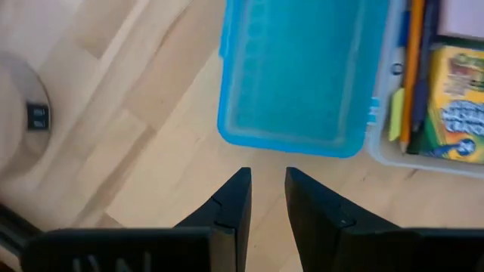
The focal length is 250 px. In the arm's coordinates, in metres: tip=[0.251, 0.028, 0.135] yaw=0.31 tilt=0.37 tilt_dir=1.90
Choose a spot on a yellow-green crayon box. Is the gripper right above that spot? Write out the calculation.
Yellow-green crayon box: at (452, 136)
Spot straight below the gripper: (255, 159)
Offset right in the picture ≈ 0.172 m
Offset up in the picture ≈ 0.022 m
Picture right, in the arm's axes = (cos(yaw), sin(yaw)) = (cos(0.31), sin(0.31)) = (0.952, 0.305)
Picture up, in the arm's axes = (-sin(yaw), cos(yaw)) = (-0.305, 0.952)
Move = offset right × picture right + offset up × picture up = 0.172 × (0.952, 0.305) + 0.022 × (-0.305, 0.952) = (0.157, 0.073) m
Target = tip + move = (0.251, 0.028) + (0.157, 0.073) = (0.408, 0.101) m
Distance to move = √(0.157² + 0.073²) = 0.173 m
Lined up (within 0.02 m)? 0.173 ≥ 0.02, so no
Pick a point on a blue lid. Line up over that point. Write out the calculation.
Blue lid: at (301, 45)
Spot straight below the gripper: (255, 159)
Offset right in the picture ≈ 0.046 m
Offset up in the picture ≈ 0.113 m
Picture right, in the arm's axes = (cos(yaw), sin(yaw)) = (cos(0.31), sin(0.31)) = (0.952, 0.305)
Picture up, in the arm's axes = (-sin(yaw), cos(yaw)) = (-0.305, 0.952)
Move = offset right × picture right + offset up × picture up = 0.046 × (0.952, 0.305) + 0.113 × (-0.305, 0.952) = (0.009, 0.122) m
Target = tip + move = (0.251, 0.028) + (0.009, 0.122) = (0.260, 0.150) m
Distance to move = √(0.009² + 0.122²) = 0.122 m
Lined up before the move (within 0.02 m)? 0.122 ≥ 0.02, so no
